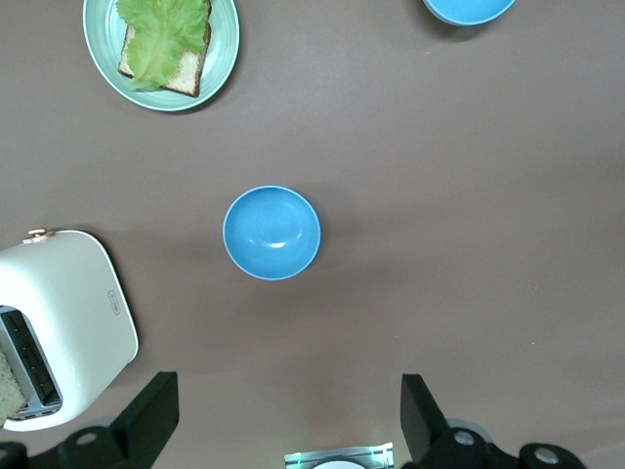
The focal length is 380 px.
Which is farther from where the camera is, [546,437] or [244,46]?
[546,437]

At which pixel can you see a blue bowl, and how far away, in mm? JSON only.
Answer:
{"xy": [271, 233], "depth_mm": 564}

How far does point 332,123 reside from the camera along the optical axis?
53.6 centimetres

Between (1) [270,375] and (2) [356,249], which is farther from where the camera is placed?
(1) [270,375]

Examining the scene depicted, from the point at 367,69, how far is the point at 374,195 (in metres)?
0.17

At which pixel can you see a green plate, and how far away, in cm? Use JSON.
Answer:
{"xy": [223, 49], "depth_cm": 50.2}

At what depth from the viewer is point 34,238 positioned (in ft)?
1.71

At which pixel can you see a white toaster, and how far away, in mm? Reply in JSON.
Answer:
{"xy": [60, 326], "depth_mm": 448}

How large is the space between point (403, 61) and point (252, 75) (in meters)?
0.21

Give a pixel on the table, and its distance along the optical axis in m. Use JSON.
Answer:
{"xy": [440, 196], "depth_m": 0.563}

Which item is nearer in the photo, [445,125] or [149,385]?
[149,385]

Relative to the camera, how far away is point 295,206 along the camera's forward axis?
54.8 cm

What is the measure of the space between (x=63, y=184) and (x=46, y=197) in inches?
1.41

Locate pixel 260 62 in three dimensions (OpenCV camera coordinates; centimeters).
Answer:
(-7.6, -24.2, 51.6)

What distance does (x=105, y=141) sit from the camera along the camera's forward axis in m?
0.54

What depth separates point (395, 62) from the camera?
51.7cm

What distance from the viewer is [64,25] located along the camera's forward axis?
19.83 inches

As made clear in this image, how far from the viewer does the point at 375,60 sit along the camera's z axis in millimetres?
516

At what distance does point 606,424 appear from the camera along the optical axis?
0.66 metres

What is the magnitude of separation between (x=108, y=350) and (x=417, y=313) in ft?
1.52

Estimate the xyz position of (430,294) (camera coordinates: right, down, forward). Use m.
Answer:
(0.182, 0.089, 0.601)
